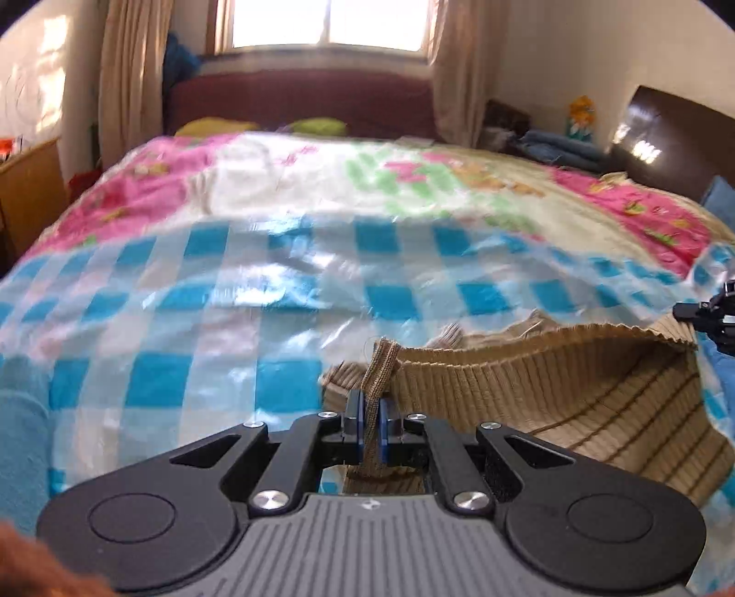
### How far is the blue-and-white checked plastic sheet located at (275, 294) from the point at (76, 348), in mm? Answer in a sentence.
That's roughly 225 mm.

### quick q: the blue-and-white checked plastic sheet located at (275, 294) farther from cam than the point at (309, 44)?
nope

### Length of the straight line joining the point at (401, 165) and the point at (481, 45), in mm? Answer in a sentence.
The distance is about 1515 mm.

### Check whether the point at (477, 103) lies at a greater depth than the point at (401, 165).
yep

### How far is the point at (309, 44) from the point at (593, 67), in mm? Tell me briefly.
Straight line: 1699 mm.

